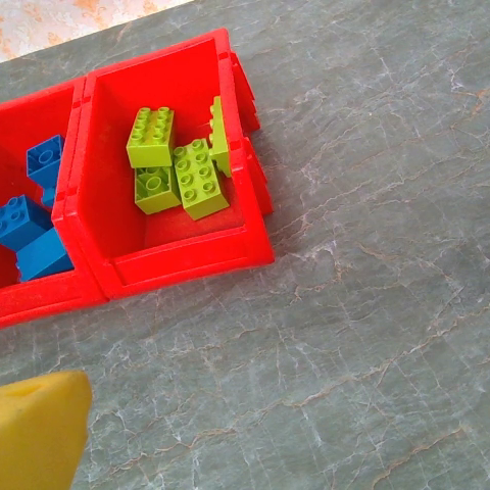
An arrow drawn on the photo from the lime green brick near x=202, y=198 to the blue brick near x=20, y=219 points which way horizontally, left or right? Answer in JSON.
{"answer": "left"}
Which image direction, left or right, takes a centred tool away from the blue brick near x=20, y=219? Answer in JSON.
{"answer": "right"}
